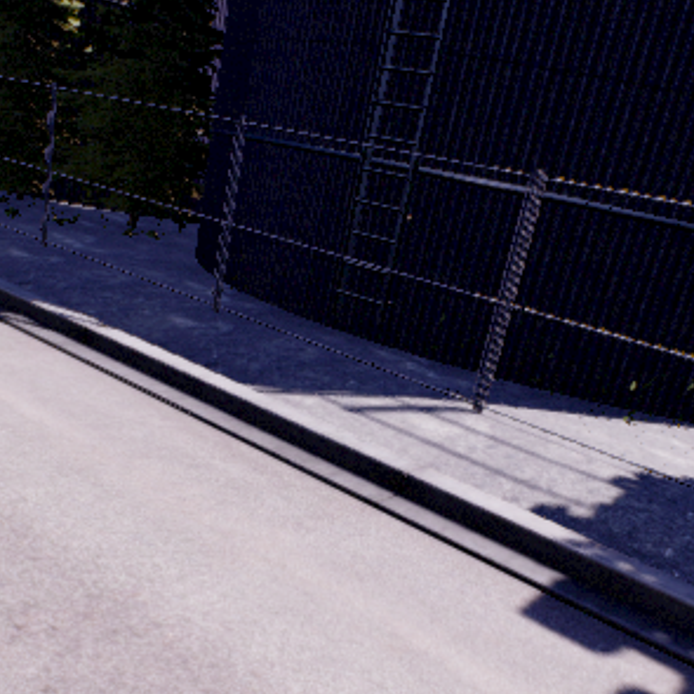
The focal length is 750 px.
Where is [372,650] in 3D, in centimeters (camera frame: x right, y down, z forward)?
(17, 192, 453)

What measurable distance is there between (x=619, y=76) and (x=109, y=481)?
9.36 metres

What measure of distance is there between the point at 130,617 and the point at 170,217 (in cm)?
2355

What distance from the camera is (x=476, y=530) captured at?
6466 millimetres

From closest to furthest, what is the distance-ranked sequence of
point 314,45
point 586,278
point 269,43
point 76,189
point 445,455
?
point 445,455 → point 586,278 → point 314,45 → point 269,43 → point 76,189

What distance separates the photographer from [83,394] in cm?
811

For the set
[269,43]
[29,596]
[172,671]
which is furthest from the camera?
[269,43]

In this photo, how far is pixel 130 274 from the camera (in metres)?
14.5

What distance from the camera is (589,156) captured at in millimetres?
11674

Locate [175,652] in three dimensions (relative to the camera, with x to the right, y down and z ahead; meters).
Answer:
(-0.98, 1.77, 4.15)

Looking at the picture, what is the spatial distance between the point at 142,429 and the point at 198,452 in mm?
713

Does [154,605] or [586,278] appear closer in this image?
[154,605]

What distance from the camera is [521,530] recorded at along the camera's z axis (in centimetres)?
625

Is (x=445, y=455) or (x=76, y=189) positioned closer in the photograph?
(x=445, y=455)

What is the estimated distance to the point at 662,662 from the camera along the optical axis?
5048mm

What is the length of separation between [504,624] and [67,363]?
243 inches

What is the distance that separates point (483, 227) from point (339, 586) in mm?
8246

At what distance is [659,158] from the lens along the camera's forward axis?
11.5 m

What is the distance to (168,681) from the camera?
3.90 m

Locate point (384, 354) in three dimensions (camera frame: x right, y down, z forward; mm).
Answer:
(638, 184, 12591)

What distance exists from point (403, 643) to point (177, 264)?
45.5ft

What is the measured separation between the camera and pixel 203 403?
8.38m
